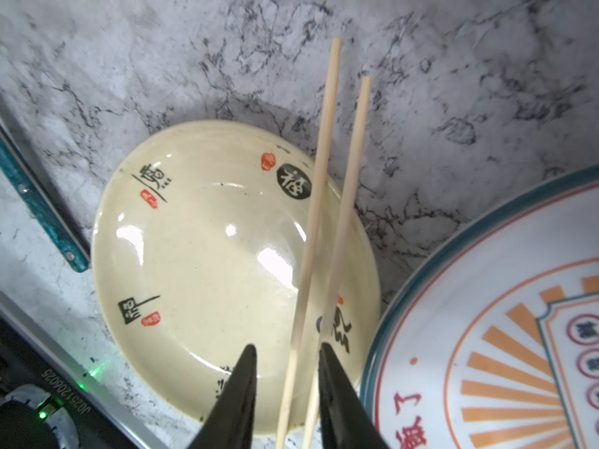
1. State how much farther from the camera the surface at (x=56, y=121) is than the big striped plate @ (x=520, y=272).
around 0.039 m
2. What's the distance from my viewpoint to the chopsticks @ (x=326, y=155)?
around 0.109 m
3. Distance from camera to the surface at (x=108, y=238) minus distance to the surface at (x=461, y=222): what is it?
around 0.024 m
4. How far off is the surface at (x=3, y=55) from whoever took this picture?
around 0.140 m
